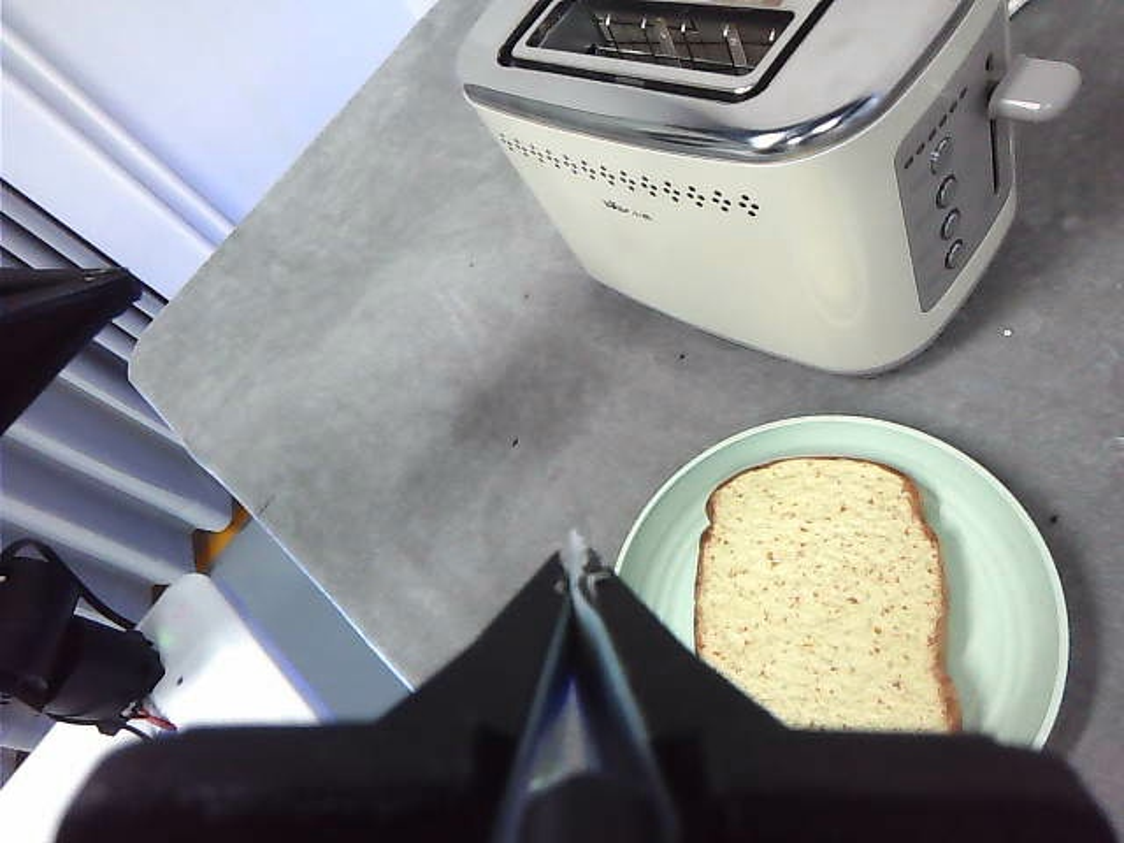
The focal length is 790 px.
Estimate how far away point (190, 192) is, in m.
1.311
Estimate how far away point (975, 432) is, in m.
0.391
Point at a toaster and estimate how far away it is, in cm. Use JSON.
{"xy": [782, 171], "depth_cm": 30.2}
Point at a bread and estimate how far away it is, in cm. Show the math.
Position in the image: (821, 606)
Edges: (696, 594), (943, 594)
Span in the image = 943 - 696 = 247 px
True span ≈ 11.0 cm
Distance = focal length × true span / span in the image = 790 × 11.0 / 247 = 35.2 cm
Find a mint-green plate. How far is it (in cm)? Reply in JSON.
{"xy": [1008, 627], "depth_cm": 33.9}
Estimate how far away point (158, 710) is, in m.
0.533
